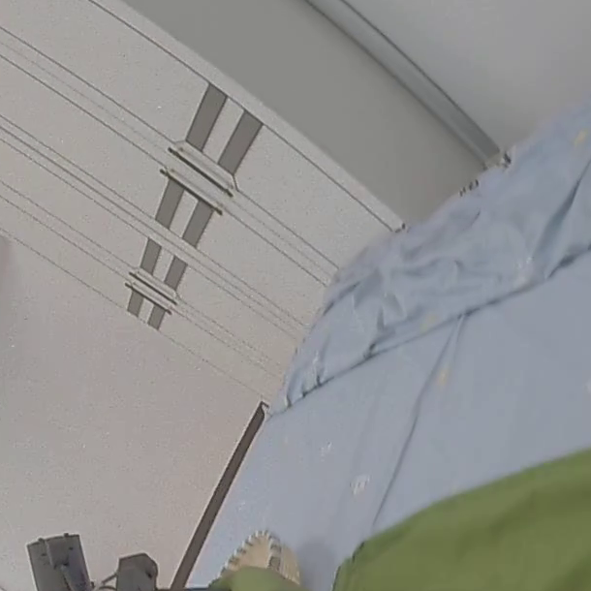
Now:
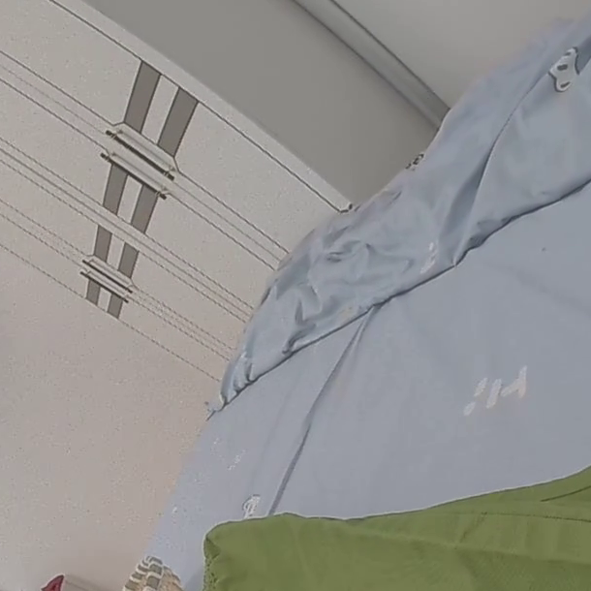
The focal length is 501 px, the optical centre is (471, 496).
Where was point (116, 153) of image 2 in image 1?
[176, 170]
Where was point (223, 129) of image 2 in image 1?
[285, 151]
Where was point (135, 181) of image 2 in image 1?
[191, 197]
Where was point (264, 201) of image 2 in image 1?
[319, 219]
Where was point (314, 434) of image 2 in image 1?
[425, 418]
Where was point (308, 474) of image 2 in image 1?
[430, 450]
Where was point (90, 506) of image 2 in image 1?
[126, 512]
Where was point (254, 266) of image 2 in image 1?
[303, 281]
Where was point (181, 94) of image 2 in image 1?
[246, 116]
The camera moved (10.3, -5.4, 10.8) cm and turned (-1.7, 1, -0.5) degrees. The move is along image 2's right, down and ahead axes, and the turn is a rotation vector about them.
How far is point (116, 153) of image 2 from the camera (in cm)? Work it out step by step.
In image 1: (176, 170)
Lens distortion: too large to triangulate
Estimated depth ≈ 107.5 cm
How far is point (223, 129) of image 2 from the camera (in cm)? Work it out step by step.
In image 1: (285, 151)
Lens distortion: too large to triangulate
Estimated depth ≈ 97.9 cm
